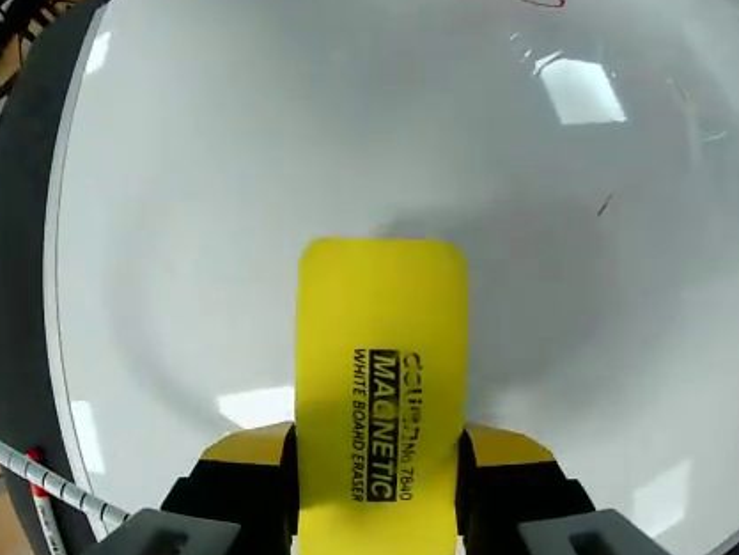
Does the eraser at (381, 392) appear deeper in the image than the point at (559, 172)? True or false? false
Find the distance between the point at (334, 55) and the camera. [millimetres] 184
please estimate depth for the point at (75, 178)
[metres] 0.193
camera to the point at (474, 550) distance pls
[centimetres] 6.4
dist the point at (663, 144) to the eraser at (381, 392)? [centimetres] 21.3
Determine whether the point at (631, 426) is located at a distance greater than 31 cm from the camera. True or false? false
